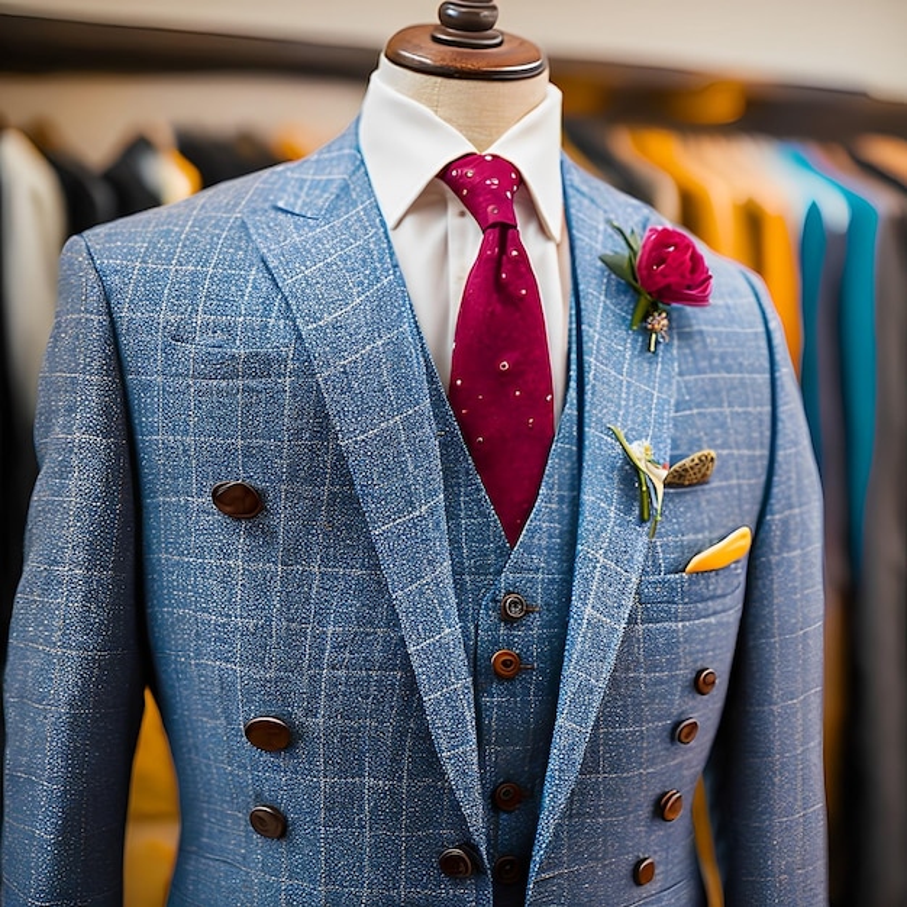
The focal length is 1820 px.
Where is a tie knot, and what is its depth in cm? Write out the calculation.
Position in the image: (484, 187)
Edge pixels: (457, 160), (515, 216)
Apparent size = √((515 - 457)² + (216 - 160)²) = 81 px
Physical size ≈ 5.4 cm
Depth = focal length × physical size / apparent size = 1820 × 5.4 / 81 = 121.3 cm
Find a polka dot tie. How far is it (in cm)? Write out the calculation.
Position in the image: (500, 347)
Edge pixels: (486, 155), (515, 544)
Apparent size = √((515 - 486)² + (544 - 155)²) = 390 px
Physical size ≈ 25.4 cm
Depth = focal length × physical size / apparent size = 1820 × 25.4 / 390 = 118.5 cm
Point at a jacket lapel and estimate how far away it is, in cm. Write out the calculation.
Position in the image: (380, 422)
Edge pixels: (310, 161), (484, 851)
Apparent size = √((484 - 310)² + (851 - 161)²) = 712 px
Physical size ≈ 45.3 cm
Depth = focal length × physical size / apparent size = 1820 × 45.3 / 712 = 115.8 cm
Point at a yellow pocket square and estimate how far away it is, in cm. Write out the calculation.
Position in the image: (722, 552)
Edge pixels: (686, 573), (751, 535)
Apparent size = √((751 - 686)² + (573 - 535)²) = 75 px
Physical size ≈ 5.1 cm
Depth = focal length × physical size / apparent size = 1820 × 5.1 / 75 = 123.8 cm
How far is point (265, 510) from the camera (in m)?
1.163
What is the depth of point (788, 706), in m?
1.281
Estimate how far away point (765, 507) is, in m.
1.274
